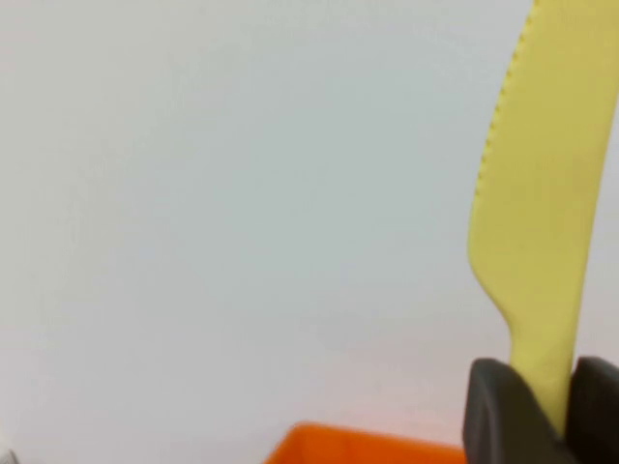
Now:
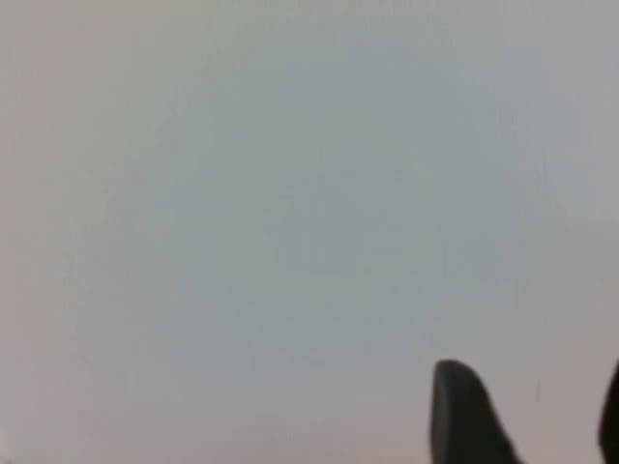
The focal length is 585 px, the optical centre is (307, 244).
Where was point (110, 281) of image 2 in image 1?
[79, 227]
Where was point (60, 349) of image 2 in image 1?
[39, 307]
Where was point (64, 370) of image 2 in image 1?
[46, 329]
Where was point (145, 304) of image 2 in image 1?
[118, 245]
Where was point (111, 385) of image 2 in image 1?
[96, 334]
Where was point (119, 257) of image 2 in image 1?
[84, 200]
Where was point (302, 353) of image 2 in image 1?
[280, 263]
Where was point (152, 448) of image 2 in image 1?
[146, 390]
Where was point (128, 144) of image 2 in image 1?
[74, 77]
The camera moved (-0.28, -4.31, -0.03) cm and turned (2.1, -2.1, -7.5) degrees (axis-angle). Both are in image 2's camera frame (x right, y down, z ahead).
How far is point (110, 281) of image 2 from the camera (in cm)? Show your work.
Match in image 1: (79, 227)
Lens distortion: small
Corrected for the turn = (79, 227) rotated by (-2.1, 2.1, 7.5) degrees = (106, 221)
Shift in y = 221 - 281 = -60 px
Pixels from centre = 221 - 244 = -23 px
Depth = (focal length * move down - pixels from centre * move ahead) / shift = (585 * (-4.31) - (-23) * (-0.03)) / (-60) = (-2521.35 - 0.69) / (-60) = -2522.04 / (-60) = 42.0 cm
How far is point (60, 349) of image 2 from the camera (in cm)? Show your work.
Match in image 1: (39, 307)
Lens distortion: small
Corrected for the turn = (39, 307) rotated by (-2.1, 2.1, 7.5) degrees = (56, 294)
Shift in y = 294 - 349 = -55 px
Pixels from centre = 294 - 244 = 50 px
Depth = (focal length * move down - pixels from centre * move ahead) / shift = (585 * (-4.31) - 50 * (-0.03)) / (-55) = (-2521.35 - (-1.5)) / (-55) = -2519.85 / (-55) = 45.8 cm
